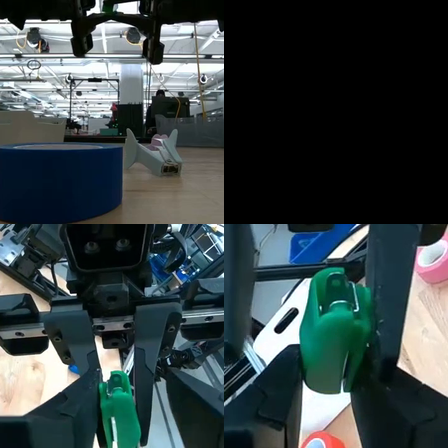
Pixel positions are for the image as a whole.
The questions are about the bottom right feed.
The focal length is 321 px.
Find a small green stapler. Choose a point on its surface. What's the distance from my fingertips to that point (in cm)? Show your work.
Where the fingertips would meet: pixel (323, 355), depth ≈ 10.9 cm
Small green stapler: pixel (333, 323), depth ≈ 8.0 cm
Ahead = object depth - fingertip depth = 8.0 - 10.9 = -2.9 cm
Right of the fingertips ≈ 0.0 cm
Down from the fingertips ≈ -1.3 cm
Total distance = √(ahead² + right² + down²) = √((-2.9)² + 0.0² + (-1.3)²) = 3.2 cm
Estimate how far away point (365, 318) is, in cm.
8.1
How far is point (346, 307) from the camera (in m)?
0.08
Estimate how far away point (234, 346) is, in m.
0.08
